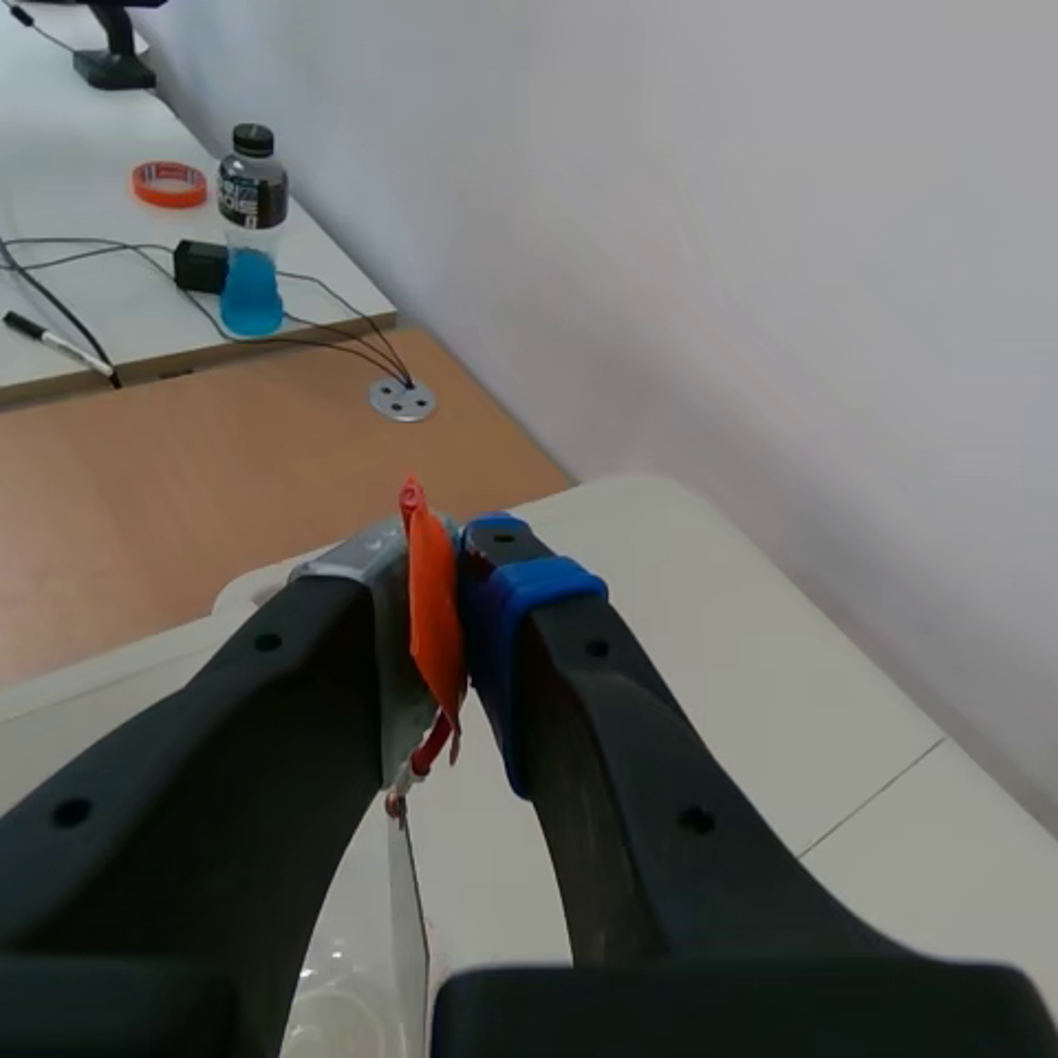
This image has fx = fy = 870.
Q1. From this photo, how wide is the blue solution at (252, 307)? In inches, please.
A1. It's about 2.3 inches across.

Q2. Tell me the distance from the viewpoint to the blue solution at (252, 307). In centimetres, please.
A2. Depth: 96.0 centimetres.

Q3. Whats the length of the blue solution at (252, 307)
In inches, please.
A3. 3.7 inches end to end.

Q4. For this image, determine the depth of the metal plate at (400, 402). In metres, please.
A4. Approximately 0.963 metres.

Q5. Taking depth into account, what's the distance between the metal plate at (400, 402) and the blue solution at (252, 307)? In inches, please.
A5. approx 7.7 inches

